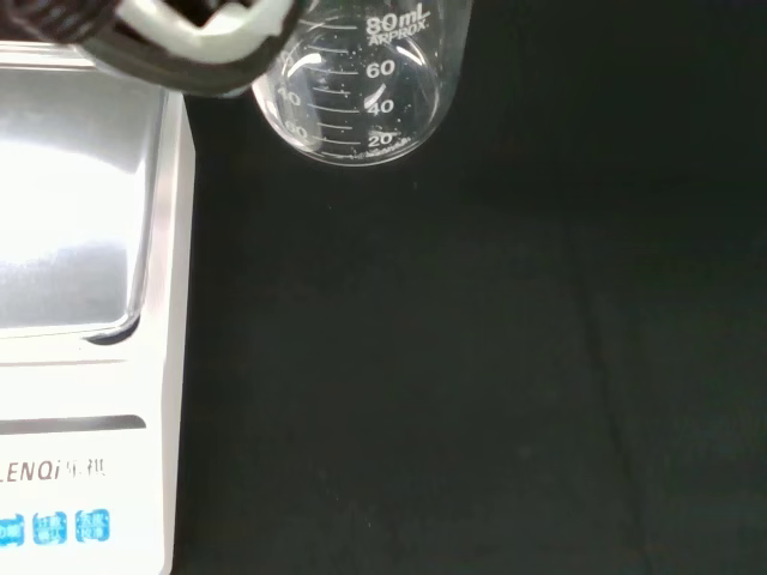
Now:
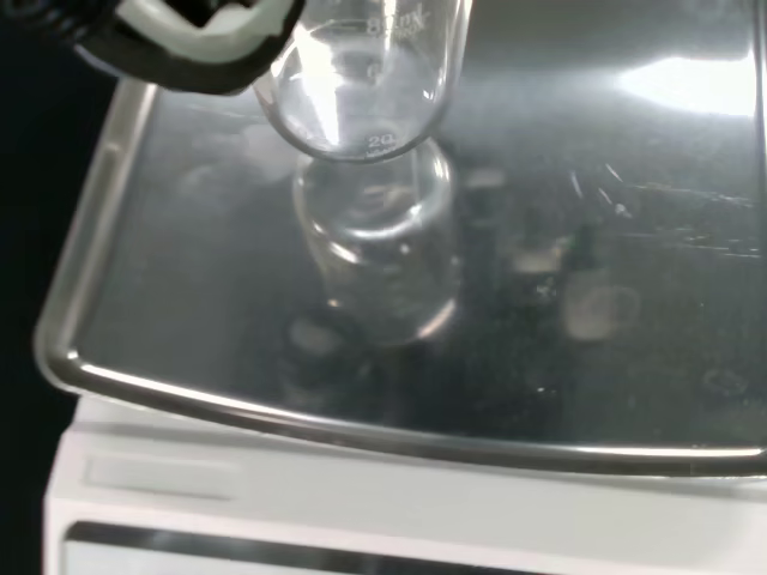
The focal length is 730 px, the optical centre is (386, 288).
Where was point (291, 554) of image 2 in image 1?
out of view
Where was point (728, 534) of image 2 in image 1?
[111, 383]
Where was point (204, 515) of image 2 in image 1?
out of view
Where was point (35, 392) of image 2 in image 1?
out of view
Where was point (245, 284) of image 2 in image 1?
out of view
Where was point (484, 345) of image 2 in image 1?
out of view
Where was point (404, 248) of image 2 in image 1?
out of view
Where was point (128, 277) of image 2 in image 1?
out of view
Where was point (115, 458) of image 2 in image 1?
out of view
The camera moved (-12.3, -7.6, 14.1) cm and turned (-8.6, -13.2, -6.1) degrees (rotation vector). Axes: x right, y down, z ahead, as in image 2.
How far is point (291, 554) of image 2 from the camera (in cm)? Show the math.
Match in image 1: out of view, so can't triangulate
Estimated depth ≈ 18.4 cm
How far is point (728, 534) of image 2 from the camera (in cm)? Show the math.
Match in image 1: (111, 383)
Lens distortion: small
With the camera's turn undone = (111, 383) rotated by (8.6, 13.2, 6.1) degrees = (289, 251)
Disparity in x = 289 - 728 = -439 px
Pixels from centre = 289 - 386 = -97 px
Depth = (focal length · move right - pixels from centre · move ahead) / disparity = (730 · (-12.3) - (-97) · 14.1) / (-439) = (-8979 - (-1367.7)) / (-439) = -7611.3 / (-439) = 17.3 cm
